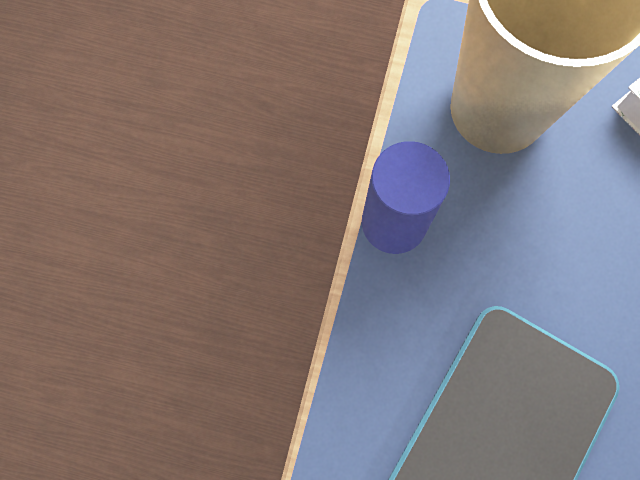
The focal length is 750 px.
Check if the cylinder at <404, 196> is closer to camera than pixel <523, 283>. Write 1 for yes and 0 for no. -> 1
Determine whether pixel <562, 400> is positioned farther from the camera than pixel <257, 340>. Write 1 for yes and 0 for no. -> 0
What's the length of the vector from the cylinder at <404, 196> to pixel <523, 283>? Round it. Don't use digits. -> Ten centimetres.
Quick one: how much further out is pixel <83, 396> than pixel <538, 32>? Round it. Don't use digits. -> Sixty-nine centimetres.
